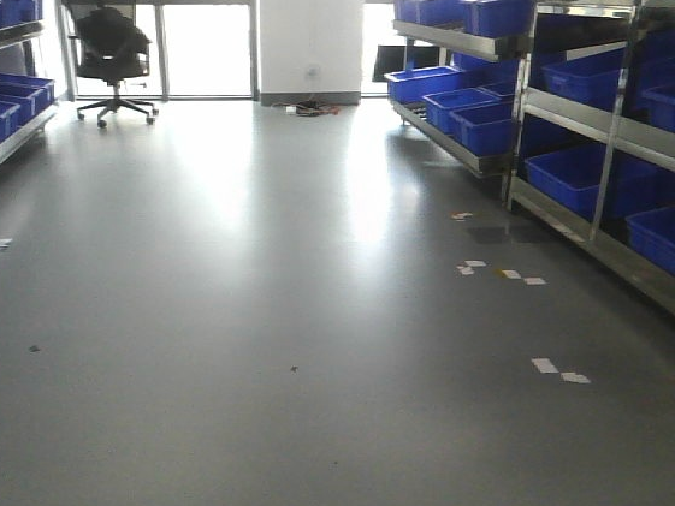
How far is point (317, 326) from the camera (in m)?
1.856
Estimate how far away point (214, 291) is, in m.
2.077
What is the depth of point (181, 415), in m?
1.487
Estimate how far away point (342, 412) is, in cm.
147.6
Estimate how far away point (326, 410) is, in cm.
149.5
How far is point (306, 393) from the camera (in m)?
1.543
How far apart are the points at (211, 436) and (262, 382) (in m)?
0.243
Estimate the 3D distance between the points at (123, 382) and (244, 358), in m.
0.343
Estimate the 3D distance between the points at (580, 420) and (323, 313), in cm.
79.6
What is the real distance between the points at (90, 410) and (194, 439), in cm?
29.4
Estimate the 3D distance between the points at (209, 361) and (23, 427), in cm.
50.3
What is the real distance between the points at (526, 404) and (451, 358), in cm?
24.8
